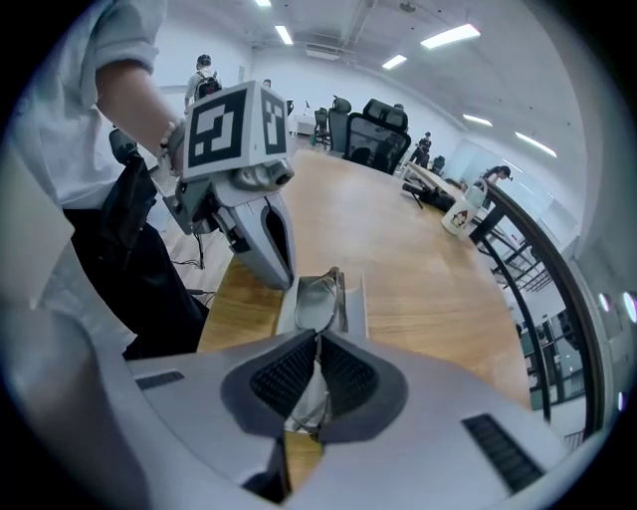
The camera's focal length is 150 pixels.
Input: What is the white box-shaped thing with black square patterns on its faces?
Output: A cube with printed markers
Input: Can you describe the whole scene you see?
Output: I'm looking across a wooden table in a bright, white-walled office, with my gripper's jaws around part of a pair of glasses. A person in a light shirt stands at the left, holding another gripper device over the table. Office chairs and a few other people are in the background.
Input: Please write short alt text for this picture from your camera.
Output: Fisheye view of two grippers at work over a wooden table in a bright office.
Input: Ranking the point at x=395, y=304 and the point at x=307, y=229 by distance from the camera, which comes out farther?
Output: the point at x=307, y=229
